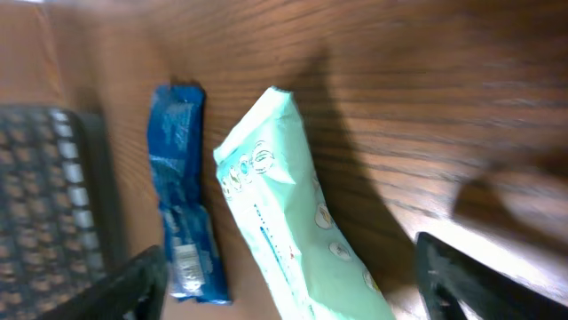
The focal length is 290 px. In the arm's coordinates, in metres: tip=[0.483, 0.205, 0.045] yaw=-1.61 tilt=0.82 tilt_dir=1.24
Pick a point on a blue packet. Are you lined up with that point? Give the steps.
Blue packet: pixel (198, 280)
Going straight down, the gripper lands at: (364, 219)
Gap right in the image ~ -0.128 m
Gap up in the image ~ -0.087 m
Image right, in the arm's axes = (cos(yaw), sin(yaw)) = (cos(-1.61), sin(-1.61)) = (-0.039, -0.999)
Image up, in the arm's axes = (-sin(yaw), cos(yaw)) = (0.999, -0.039)
Move = gap right * image right + gap up * image up = -0.128 * (-0.039, -0.999) + (-0.087) * (0.999, -0.039) = (-0.082, 0.131) m
Goal = tip + move = (0.483, 0.205) + (-0.082, 0.131) = (0.401, 0.336) m
Length of the move = sqrt((-0.082)**2 + 0.131**2) = 0.155 m
Lined up (within 0.02 m)? 0.155 >= 0.02, so no
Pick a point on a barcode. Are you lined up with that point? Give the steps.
Barcode: pixel (188, 263)
Going straight down, the gripper lands at: (364, 219)
Gap right in the image ~ -0.132 m
Gap up in the image ~ -0.072 m
Image right, in the arm's axes = (cos(yaw), sin(yaw)) = (cos(-1.61), sin(-1.61)) = (-0.039, -0.999)
Image up, in the arm's axes = (-sin(yaw), cos(yaw)) = (0.999, -0.039)
Move = gap right * image right + gap up * image up = -0.132 * (-0.039, -0.999) + (-0.072) * (0.999, -0.039) = (-0.067, 0.135) m
Goal = tip + move = (0.483, 0.205) + (-0.067, 0.135) = (0.416, 0.340) m
Length of the move = sqrt((-0.067)**2 + 0.135**2) = 0.151 m
Lined up (within 0.02 m)? 0.151 >= 0.02, so no
